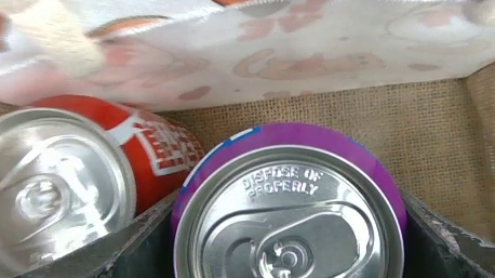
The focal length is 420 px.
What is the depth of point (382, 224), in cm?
9.7
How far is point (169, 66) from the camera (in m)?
0.150
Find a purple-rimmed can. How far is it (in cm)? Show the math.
Pixel: (288, 216)
Edges: (174, 248), (403, 248)
Apparent span = 403 - 174 = 229 px
Physical span: about 5.3 cm
Depth = focal length * physical span / apparent span = 420 * 5.3 / 229 = 9.7 cm
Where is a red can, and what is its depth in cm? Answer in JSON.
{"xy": [163, 151], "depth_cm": 13.9}
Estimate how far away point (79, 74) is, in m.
0.117
